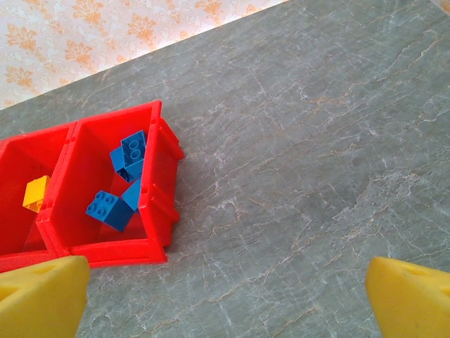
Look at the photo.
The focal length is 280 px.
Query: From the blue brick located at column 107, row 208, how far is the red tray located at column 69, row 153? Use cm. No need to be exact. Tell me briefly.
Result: Around 8 centimeters.
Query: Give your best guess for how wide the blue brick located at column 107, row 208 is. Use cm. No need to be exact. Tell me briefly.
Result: It measures about 3 centimeters.
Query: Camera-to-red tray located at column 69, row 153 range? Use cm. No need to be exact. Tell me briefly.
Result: About 32 centimeters from the camera.
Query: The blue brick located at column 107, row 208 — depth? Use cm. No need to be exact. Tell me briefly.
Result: Somewhere near 32 centimeters.
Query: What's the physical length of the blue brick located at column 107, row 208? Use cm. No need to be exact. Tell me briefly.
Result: It's about 5 centimeters long.
